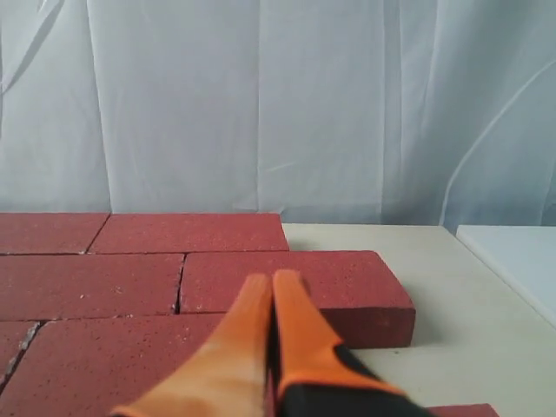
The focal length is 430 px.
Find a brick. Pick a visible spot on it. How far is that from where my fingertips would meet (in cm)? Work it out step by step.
Where the fingertips would meet: at (274, 304), depth ≈ 12.0 cm
Brick: at (128, 234), depth ≈ 54.1 cm
Ahead = object depth - fingertip depth = 54.1 - 12.0 = 42.1 cm
Right of the fingertips ≈ -18.7 cm
Down from the fingertips ≈ 2.3 cm
Distance = √(ahead² + right² + down²) = √(42.1² + (-18.7)² + 2.3²) = 46.1 cm
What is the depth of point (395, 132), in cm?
70.3
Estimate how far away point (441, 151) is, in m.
0.72
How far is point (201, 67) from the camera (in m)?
0.65
